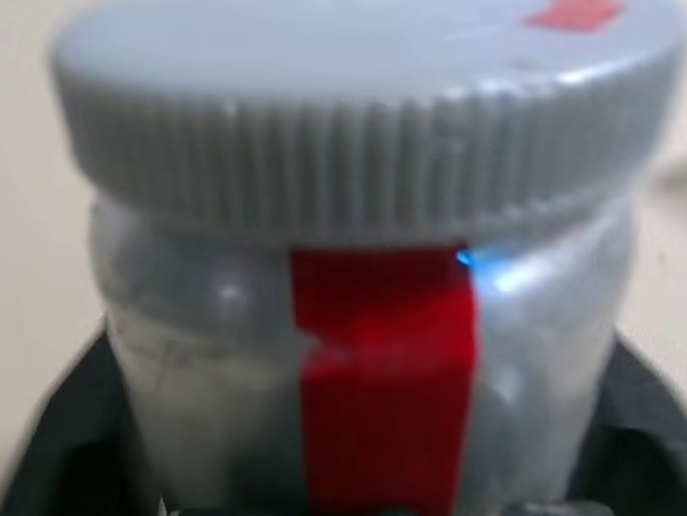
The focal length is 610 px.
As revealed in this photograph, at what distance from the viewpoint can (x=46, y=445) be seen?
7.3 cm

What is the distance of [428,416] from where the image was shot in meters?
0.063

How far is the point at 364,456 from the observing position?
64 millimetres

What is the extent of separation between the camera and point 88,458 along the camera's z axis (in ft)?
0.247

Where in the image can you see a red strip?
[385, 392]

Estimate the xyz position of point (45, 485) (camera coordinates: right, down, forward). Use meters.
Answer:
(-0.035, 0.027, 0.069)

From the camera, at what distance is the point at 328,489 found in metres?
0.066

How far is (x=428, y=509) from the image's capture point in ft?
0.220

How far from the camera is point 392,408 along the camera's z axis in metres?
0.062

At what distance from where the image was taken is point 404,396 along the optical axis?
0.201 feet

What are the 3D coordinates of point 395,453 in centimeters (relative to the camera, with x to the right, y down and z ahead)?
(0.5, 2.1, 6.4)
